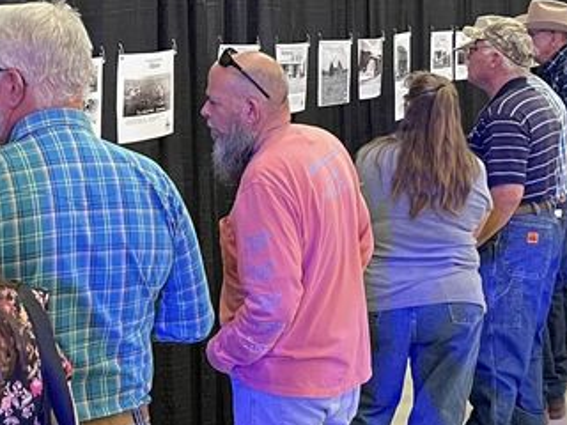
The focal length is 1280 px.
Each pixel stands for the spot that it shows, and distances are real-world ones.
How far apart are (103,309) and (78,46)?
0.44 m

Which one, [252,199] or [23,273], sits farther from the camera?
[252,199]

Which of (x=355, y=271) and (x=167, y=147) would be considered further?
(x=167, y=147)

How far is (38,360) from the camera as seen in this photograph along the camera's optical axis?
1757mm

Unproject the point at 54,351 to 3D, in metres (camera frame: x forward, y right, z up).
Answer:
(1.78, -0.32, -0.19)

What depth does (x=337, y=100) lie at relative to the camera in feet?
16.4

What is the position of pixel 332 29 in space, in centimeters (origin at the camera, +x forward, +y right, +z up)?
(494, 19, 71)

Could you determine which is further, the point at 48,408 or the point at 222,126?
the point at 222,126

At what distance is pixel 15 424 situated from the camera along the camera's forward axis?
171cm

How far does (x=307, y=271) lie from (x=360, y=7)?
2.64 metres

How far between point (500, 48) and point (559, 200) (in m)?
0.56

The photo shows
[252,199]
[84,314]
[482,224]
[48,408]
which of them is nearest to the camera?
[48,408]

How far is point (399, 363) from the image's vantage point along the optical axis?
3.63 meters

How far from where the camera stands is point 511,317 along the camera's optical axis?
13.3ft

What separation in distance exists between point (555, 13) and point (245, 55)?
96.4 inches

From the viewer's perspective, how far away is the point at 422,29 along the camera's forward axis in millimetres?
6110

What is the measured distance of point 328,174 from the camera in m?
2.81

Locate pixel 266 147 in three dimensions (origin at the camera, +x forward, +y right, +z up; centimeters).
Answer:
(277, -4, 14)

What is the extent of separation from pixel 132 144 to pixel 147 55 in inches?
10.2

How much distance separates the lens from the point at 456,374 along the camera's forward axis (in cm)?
362

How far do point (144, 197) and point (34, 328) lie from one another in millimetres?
456

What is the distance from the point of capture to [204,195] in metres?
4.00

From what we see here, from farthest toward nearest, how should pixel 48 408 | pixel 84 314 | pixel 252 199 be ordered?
pixel 252 199, pixel 84 314, pixel 48 408
